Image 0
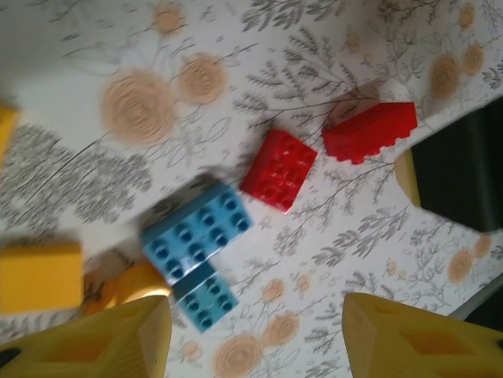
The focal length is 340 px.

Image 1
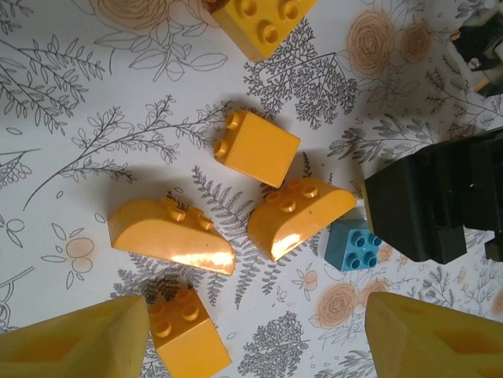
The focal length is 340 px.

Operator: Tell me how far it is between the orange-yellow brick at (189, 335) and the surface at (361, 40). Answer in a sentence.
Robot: The actual distance between the orange-yellow brick at (189, 335) and the surface at (361, 40) is close to 20.3 cm.
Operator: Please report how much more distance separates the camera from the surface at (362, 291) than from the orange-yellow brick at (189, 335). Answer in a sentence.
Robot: From the viewpoint, the surface at (362, 291) is farther than the orange-yellow brick at (189, 335) by approximately 10.1 cm.
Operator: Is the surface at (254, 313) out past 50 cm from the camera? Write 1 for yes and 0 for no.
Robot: 0
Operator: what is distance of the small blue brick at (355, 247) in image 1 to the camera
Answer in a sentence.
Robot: From the lens, the small blue brick at (355, 247) in image 1 is about 22.7 cm away.
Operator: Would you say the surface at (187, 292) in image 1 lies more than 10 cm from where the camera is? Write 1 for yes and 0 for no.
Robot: 1
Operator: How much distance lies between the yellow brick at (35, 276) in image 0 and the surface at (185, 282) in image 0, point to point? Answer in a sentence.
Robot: A straight line from the yellow brick at (35, 276) in image 0 to the surface at (185, 282) in image 0 would be 8.2 cm long.
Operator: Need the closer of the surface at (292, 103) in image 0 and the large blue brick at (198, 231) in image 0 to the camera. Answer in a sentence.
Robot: Depth-wise, of the surface at (292, 103) in image 0 and the large blue brick at (198, 231) in image 0, the nearer is the large blue brick at (198, 231) in image 0.
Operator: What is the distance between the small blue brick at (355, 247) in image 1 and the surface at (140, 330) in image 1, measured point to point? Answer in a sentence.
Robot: The real-world distance between the small blue brick at (355, 247) in image 1 and the surface at (140, 330) in image 1 is approximately 17.1 cm.
